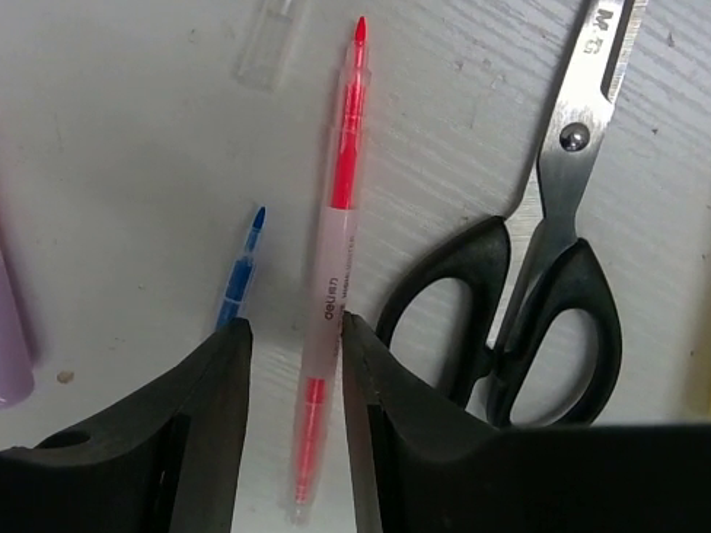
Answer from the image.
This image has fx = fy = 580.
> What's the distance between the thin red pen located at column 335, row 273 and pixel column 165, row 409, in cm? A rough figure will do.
Around 8 cm, point to point.
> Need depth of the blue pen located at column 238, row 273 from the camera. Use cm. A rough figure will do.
Roughly 16 cm from the viewpoint.
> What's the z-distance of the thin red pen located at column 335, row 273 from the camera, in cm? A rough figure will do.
Somewhere near 16 cm.
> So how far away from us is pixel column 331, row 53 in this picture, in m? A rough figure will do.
0.14 m or so.
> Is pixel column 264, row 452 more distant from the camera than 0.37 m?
No.
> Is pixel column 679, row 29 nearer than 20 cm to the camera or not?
Yes.
